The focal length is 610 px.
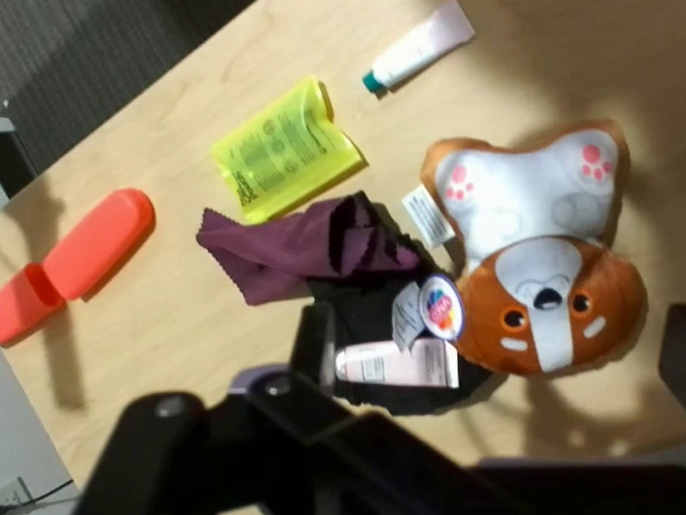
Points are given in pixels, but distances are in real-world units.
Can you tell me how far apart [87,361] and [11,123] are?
116.6 centimetres

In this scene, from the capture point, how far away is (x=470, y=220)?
0.303m

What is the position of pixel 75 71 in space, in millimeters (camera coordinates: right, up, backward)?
(-571, 399, -1367)

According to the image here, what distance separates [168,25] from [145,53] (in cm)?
8.3

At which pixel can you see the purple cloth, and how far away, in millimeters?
[293, 246], 354 millimeters

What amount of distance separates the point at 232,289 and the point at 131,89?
1.001m

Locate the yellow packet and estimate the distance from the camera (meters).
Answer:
(284, 152), 0.388 meters

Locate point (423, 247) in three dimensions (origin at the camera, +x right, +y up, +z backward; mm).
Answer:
(51, 6, -381)

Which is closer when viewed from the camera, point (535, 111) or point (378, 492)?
point (378, 492)

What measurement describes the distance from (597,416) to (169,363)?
326 mm

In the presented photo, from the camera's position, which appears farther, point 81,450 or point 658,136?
point 81,450

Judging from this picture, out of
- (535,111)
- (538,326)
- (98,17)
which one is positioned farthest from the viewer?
(98,17)

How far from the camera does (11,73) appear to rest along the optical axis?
145.2 centimetres

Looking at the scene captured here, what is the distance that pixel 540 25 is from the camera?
32.4cm

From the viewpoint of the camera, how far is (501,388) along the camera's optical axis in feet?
1.249

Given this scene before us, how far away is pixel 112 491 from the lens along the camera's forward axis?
0.295 ft

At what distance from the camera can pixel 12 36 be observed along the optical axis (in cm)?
142.1

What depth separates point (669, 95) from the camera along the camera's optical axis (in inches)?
11.97

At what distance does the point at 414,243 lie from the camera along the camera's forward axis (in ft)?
1.253
